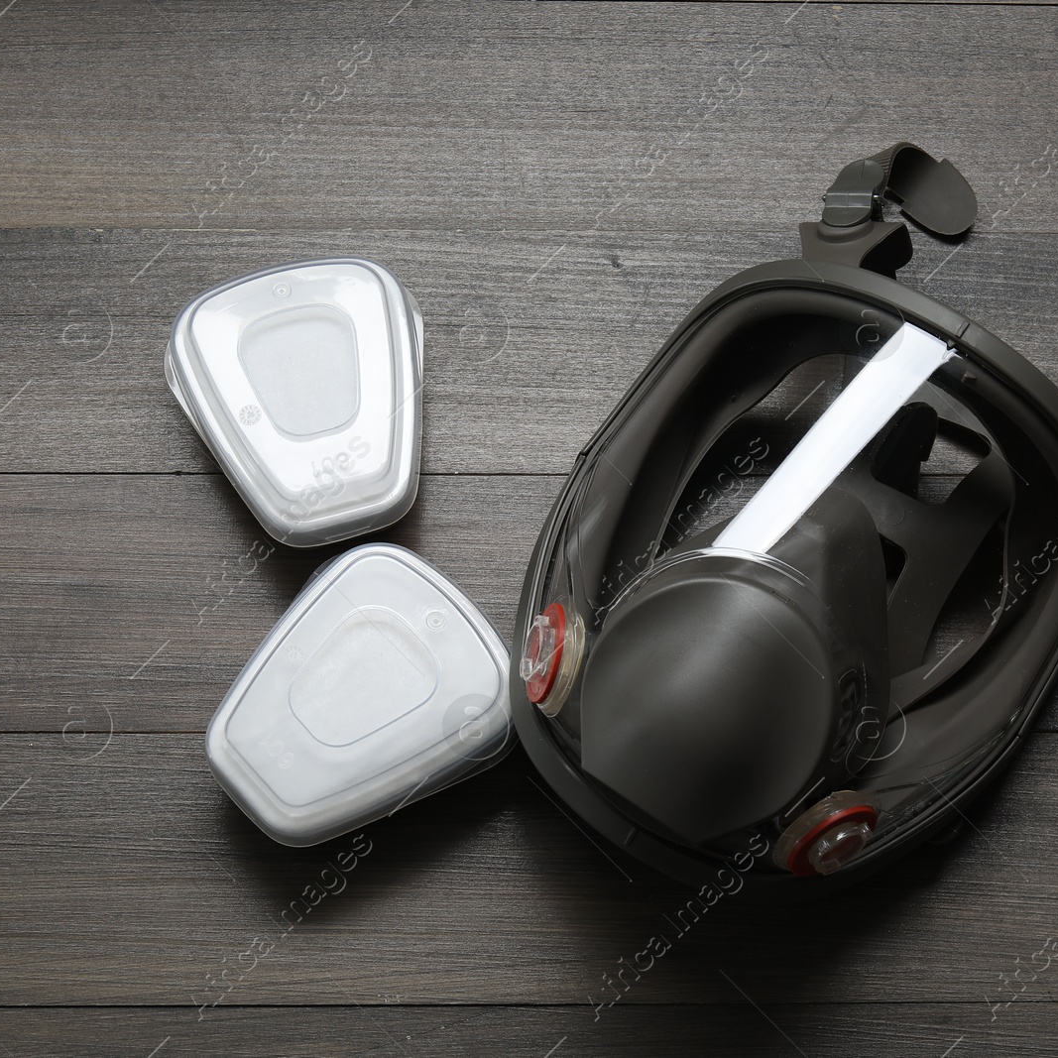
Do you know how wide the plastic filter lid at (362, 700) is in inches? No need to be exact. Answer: approx. 3 inches
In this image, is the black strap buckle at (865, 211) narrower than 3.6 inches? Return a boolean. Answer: true
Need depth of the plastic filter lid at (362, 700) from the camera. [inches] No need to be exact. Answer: approx. 18 inches
